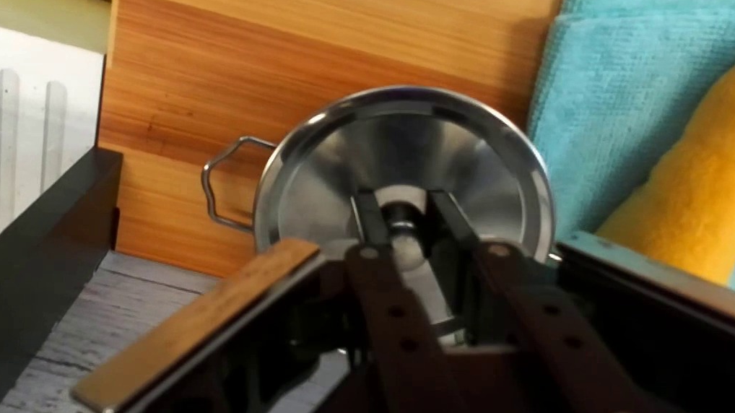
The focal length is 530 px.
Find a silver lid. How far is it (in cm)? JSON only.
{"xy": [401, 141], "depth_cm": 16.9}
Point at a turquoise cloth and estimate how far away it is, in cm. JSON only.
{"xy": [655, 29], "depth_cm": 17.4}
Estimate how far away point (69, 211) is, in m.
0.176
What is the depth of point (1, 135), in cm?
21.3
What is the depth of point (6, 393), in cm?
16.2
